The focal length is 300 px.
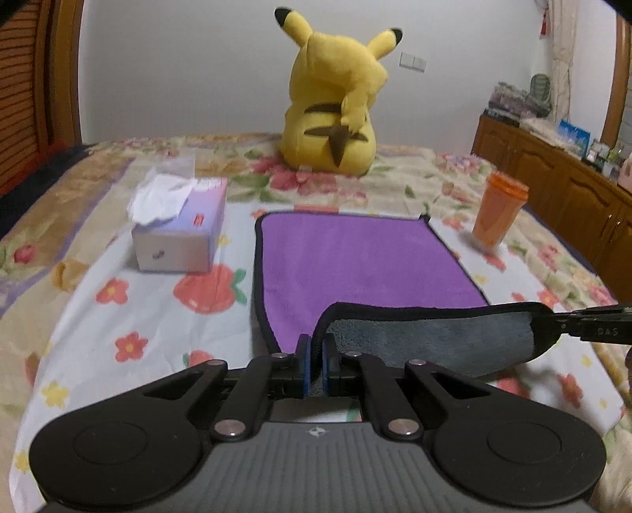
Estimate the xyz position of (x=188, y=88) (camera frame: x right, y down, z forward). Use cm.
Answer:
(-71.0, -100.2, 124.5)

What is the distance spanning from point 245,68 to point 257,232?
1.373 metres

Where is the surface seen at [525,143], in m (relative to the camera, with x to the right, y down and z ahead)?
(1.182, -0.744, 1.257)

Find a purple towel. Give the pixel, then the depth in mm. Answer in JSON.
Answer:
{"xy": [356, 257], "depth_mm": 381}

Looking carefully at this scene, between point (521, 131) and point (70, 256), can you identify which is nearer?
point (70, 256)

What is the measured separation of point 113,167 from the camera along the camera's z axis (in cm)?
53.6

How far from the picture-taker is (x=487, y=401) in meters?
0.064

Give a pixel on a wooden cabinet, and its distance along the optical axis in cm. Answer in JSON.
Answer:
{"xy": [561, 186], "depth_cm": 105.4}

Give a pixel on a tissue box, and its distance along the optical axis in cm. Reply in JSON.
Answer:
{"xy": [178, 233], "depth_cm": 27.9}

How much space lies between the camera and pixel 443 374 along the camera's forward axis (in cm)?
8.4

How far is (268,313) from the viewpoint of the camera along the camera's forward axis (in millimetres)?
276

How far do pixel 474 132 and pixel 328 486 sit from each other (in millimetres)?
2206

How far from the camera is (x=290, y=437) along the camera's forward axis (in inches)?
2.24

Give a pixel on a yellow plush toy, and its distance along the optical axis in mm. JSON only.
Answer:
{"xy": [336, 103], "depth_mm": 586}

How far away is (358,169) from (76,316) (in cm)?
63.2

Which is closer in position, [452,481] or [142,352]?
[452,481]

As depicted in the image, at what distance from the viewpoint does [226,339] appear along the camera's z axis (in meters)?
0.249

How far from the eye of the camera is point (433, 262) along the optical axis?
401mm

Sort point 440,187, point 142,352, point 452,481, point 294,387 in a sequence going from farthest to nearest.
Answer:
point 440,187
point 142,352
point 294,387
point 452,481

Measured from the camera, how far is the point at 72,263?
30.2cm

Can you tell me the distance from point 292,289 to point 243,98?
147.1 cm
